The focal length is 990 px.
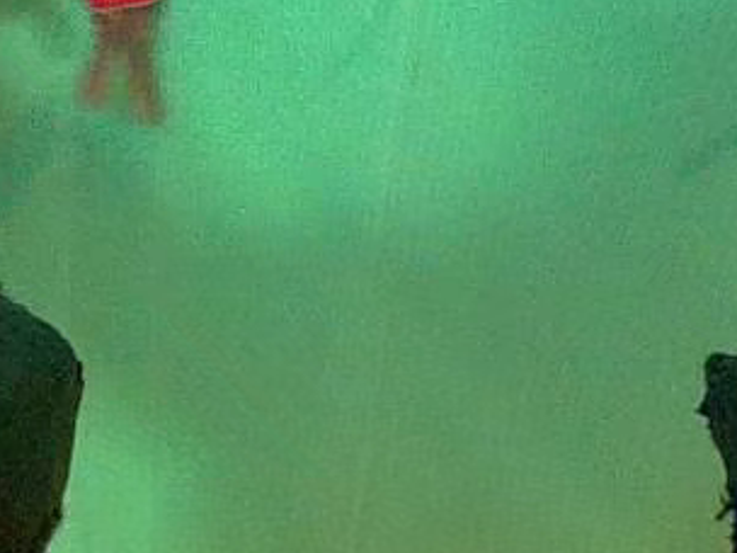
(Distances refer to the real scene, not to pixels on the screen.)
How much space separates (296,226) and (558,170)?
0.079 metres

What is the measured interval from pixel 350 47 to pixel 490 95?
0.129 feet

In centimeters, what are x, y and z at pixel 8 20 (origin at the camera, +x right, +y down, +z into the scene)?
(-11.2, -8.0, 30.0)

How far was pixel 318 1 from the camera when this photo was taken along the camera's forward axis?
24.4 cm

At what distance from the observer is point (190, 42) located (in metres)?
0.268

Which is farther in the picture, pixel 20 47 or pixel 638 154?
pixel 20 47

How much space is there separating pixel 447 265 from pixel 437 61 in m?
0.051

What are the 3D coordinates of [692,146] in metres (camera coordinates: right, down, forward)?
(0.067, -0.027, 0.208)

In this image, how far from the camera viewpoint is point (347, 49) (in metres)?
0.244

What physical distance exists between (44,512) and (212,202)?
20.4cm

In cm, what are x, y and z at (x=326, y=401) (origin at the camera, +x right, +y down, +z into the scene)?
(-1.3, 3.7, 28.8)

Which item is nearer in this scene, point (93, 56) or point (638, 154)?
point (638, 154)

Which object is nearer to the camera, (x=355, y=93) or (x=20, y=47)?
(x=355, y=93)

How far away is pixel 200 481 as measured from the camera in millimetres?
333

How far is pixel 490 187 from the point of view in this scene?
23.6cm

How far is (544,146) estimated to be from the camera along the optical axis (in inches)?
8.87

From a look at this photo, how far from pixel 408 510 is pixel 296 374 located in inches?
2.00

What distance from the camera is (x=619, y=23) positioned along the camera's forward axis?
208 mm

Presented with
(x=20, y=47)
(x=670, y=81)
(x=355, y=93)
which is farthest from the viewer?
(x=20, y=47)

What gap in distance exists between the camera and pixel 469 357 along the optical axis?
0.256 m

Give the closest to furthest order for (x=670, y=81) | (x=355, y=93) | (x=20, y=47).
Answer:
(x=670, y=81) < (x=355, y=93) < (x=20, y=47)

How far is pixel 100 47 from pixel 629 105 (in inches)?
6.14

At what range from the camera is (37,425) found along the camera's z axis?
0.087 meters
